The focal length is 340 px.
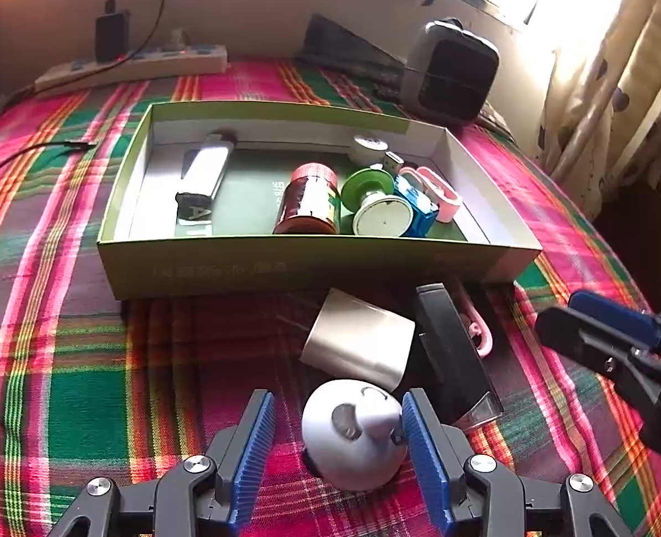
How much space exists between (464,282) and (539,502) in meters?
0.149

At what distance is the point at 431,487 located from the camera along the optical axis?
0.229 feet

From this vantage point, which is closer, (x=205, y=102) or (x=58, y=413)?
(x=58, y=413)

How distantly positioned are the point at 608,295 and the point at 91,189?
0.436m

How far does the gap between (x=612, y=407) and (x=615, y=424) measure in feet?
0.045

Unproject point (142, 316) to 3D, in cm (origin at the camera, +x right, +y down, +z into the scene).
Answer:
(-8.2, 1.9, 13.2)

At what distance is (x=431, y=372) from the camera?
0.425 ft

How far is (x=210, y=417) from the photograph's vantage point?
11.3 cm

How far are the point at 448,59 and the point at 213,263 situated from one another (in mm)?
374

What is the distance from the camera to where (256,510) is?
3.69 inches

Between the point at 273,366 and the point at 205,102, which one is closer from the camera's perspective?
the point at 273,366

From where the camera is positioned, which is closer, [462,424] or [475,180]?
[462,424]

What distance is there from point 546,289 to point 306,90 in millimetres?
327

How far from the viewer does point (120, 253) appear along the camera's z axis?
0.113m

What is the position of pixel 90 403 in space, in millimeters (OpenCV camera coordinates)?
(-94, 49, 101)

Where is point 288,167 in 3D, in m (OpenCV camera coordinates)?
(-0.029, -0.071, 0.231)

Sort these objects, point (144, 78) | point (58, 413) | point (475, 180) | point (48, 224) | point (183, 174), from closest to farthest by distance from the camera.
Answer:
point (58, 413)
point (48, 224)
point (183, 174)
point (475, 180)
point (144, 78)

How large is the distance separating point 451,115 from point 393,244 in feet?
1.096

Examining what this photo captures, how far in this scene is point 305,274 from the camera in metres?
0.151

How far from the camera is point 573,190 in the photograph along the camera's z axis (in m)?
0.527

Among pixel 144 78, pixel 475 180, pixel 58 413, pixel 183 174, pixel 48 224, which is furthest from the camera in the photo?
pixel 144 78

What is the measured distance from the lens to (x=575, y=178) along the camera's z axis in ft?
1.685

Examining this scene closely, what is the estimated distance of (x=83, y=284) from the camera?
0.134m
